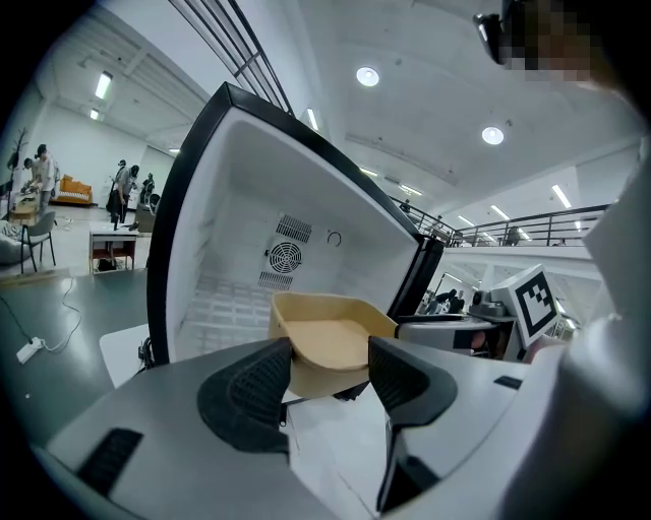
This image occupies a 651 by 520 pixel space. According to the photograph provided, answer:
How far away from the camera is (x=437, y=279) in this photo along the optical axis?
490.7 centimetres

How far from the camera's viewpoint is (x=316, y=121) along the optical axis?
148.88 inches

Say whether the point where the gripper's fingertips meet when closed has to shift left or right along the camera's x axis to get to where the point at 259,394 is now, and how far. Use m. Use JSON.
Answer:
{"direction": "left", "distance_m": 0.041}

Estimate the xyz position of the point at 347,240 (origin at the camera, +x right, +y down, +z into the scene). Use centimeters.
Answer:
(5.9, -6.6, 46.4)

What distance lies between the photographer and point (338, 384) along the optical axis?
100mm

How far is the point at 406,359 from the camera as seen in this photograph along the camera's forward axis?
0.061m

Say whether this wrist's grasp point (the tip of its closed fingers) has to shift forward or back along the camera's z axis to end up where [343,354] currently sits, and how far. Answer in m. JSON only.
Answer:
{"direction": "forward", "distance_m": 0.022}

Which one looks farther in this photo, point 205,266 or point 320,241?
point 320,241

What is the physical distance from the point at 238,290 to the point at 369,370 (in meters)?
0.296

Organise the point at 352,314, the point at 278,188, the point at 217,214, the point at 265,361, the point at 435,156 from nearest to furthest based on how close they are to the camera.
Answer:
1. the point at 265,361
2. the point at 352,314
3. the point at 217,214
4. the point at 278,188
5. the point at 435,156

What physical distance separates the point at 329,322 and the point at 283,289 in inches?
10.71

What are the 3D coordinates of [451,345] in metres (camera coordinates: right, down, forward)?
(0.121, 0.083, 0.115)

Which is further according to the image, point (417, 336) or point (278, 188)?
point (278, 188)

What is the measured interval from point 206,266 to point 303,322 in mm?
273

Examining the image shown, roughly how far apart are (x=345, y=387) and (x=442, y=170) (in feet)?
20.127

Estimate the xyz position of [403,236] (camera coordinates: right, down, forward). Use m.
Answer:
(0.149, -0.051, 0.284)

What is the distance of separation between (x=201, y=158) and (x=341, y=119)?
5.812m

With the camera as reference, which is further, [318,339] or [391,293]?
[391,293]

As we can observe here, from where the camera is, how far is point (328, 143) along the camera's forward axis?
0.465 ft

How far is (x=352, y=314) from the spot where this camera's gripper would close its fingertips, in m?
0.076

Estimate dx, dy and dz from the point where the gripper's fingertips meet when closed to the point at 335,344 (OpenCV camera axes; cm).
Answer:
(-0.1, 2.8, 2.9)

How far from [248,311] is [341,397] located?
1.159 ft

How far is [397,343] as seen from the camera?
0.080m

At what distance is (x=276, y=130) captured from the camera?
0.113m

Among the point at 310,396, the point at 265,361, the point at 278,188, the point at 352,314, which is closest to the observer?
the point at 265,361

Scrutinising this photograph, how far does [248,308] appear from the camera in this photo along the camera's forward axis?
0.820 feet

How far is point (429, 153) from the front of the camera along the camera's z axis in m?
3.586
